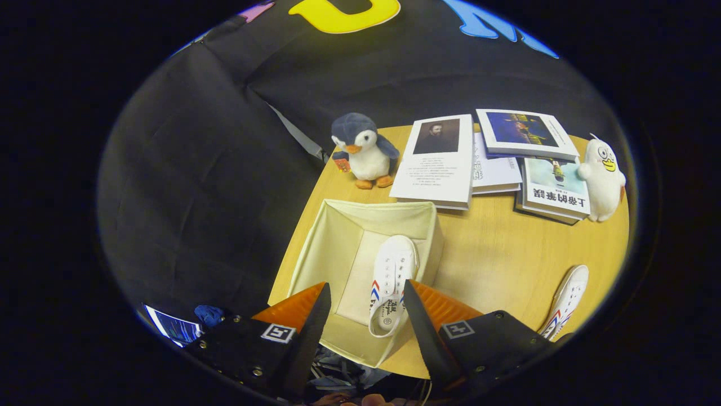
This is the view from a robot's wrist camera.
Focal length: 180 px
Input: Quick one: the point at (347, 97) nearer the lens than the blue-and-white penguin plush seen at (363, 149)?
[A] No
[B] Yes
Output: A
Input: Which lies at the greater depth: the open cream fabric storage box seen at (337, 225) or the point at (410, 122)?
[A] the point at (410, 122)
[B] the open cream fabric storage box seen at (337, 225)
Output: A
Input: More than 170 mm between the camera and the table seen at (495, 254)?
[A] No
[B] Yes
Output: B
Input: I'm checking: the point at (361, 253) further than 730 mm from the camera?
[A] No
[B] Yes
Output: A
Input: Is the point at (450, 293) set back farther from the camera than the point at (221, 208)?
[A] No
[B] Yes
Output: A
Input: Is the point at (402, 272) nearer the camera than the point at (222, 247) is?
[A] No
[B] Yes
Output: B
